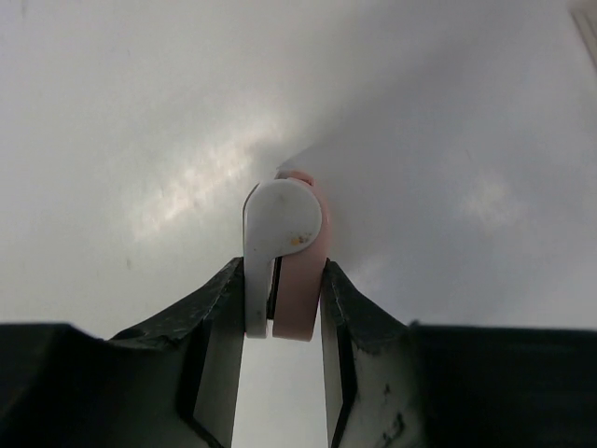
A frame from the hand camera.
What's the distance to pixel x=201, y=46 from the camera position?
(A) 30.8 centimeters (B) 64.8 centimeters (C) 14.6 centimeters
C
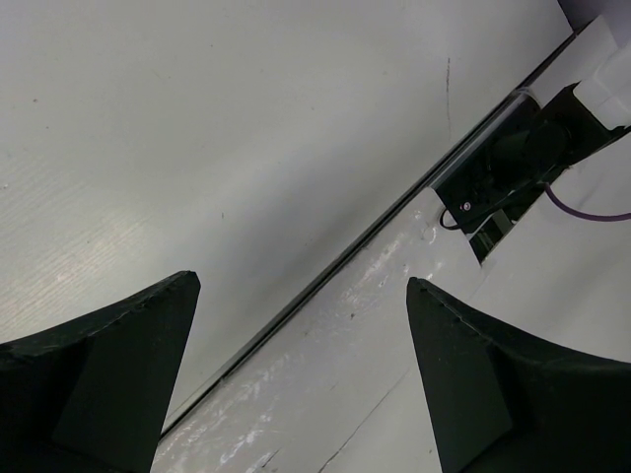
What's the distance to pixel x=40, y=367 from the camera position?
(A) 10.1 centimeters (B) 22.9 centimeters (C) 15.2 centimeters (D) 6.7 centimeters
D
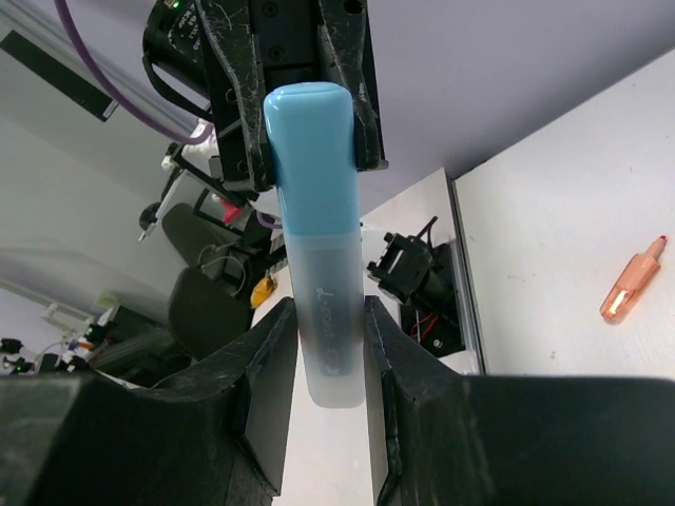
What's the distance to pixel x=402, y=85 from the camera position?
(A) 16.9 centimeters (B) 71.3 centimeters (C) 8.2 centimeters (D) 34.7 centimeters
B
